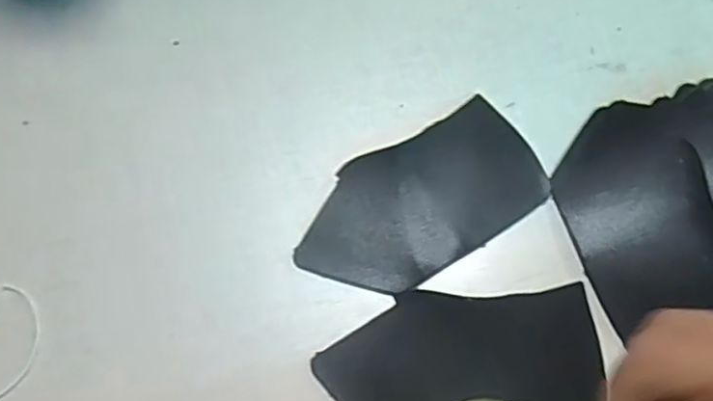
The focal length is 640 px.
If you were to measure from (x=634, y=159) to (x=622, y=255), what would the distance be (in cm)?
5.2

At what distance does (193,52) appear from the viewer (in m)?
0.38

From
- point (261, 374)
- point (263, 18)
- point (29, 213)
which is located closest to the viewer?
point (261, 374)

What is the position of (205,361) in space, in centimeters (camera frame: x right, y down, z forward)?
(-7.0, 7.6, 30.6)

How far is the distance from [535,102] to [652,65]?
7.3cm

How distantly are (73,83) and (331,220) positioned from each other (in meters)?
0.17

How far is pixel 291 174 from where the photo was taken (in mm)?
342

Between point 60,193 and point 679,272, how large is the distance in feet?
1.02

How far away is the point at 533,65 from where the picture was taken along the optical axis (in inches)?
14.08

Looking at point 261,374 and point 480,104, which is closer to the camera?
point 261,374

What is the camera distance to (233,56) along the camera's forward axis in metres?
0.38

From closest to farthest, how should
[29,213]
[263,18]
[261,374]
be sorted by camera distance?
[261,374] → [29,213] → [263,18]

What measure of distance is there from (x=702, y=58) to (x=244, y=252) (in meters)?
0.28

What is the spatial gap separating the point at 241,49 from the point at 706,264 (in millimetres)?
275

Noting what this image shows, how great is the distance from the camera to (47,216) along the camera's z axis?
33.8 centimetres

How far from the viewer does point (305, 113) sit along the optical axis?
0.36 m

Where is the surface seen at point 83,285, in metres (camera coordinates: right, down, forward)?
(-0.131, 0.041, 0.323)

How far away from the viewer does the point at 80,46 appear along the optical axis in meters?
0.38

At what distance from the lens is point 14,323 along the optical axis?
317 mm

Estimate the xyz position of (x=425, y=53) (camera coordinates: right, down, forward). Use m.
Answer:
(0.041, -0.085, 0.366)

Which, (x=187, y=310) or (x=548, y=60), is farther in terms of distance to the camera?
(x=548, y=60)

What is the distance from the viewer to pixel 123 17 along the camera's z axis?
38.6 cm

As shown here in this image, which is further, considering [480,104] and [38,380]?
[480,104]
